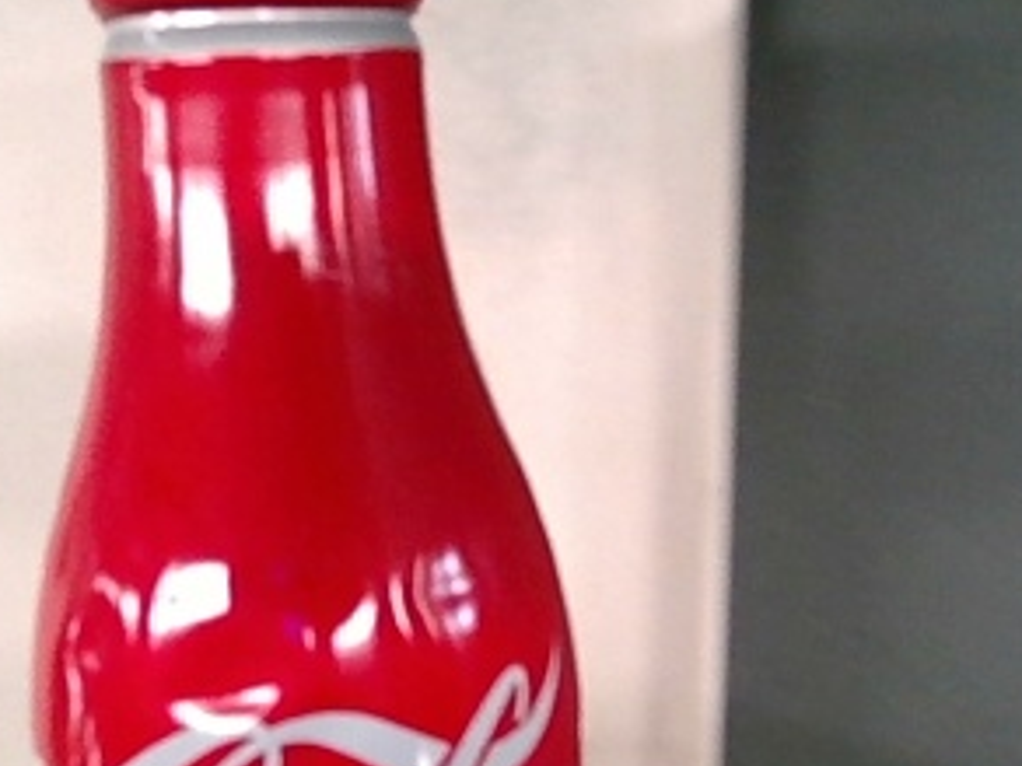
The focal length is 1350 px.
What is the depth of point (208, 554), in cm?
11.2
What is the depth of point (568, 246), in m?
0.218
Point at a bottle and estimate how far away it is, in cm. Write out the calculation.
Location: (306, 655)
Edges: (55, 539), (545, 531)
Size in pixels = sqrt((545 - 55)^2 + (539 - 531)^2) = 490 px
True size: about 4.4 cm
Distance = focal length * true size / size in pixels = 1350 * 4.4 / 490 = 12.1 cm
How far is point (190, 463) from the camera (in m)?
0.113
